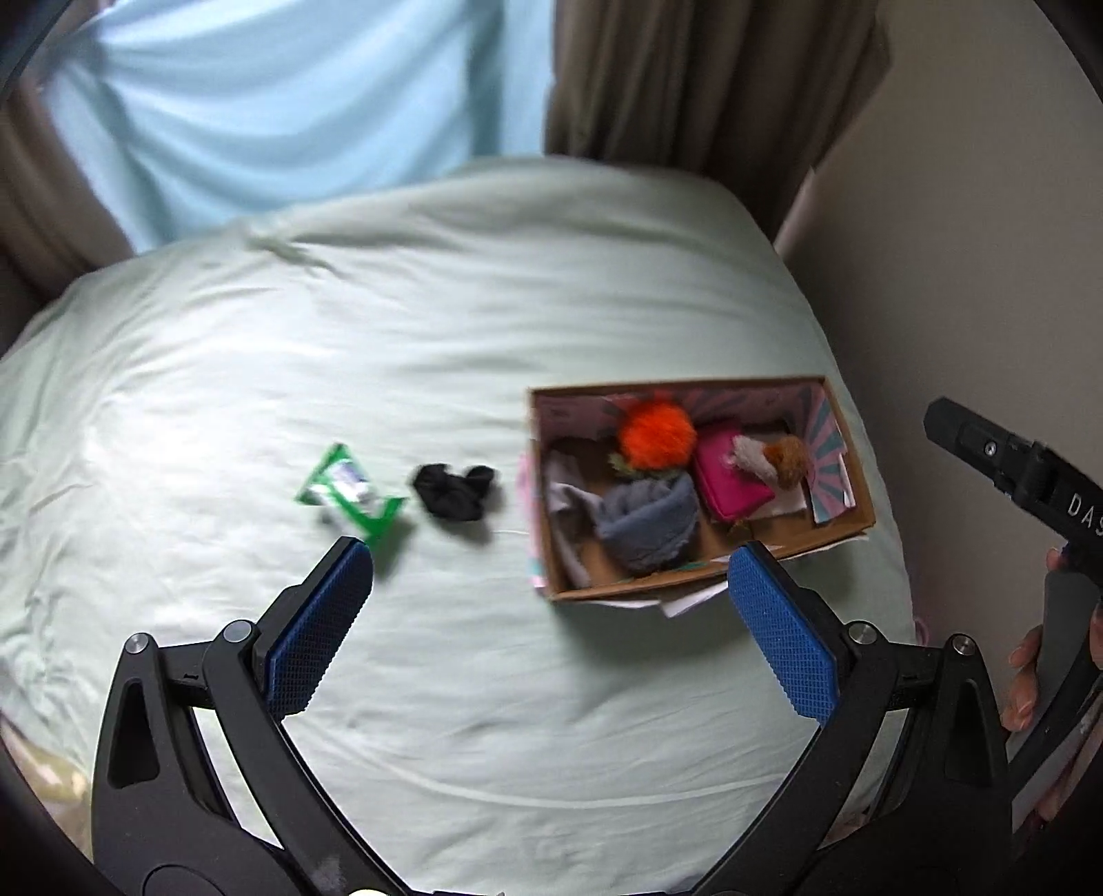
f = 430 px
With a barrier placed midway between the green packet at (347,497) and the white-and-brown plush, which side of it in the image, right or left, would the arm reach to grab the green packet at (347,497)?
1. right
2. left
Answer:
2
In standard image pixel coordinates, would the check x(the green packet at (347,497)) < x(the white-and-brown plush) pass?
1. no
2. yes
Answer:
2
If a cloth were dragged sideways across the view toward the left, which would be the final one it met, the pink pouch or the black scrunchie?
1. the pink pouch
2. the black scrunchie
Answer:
2
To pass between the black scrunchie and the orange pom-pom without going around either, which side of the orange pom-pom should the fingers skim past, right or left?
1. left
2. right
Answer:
1
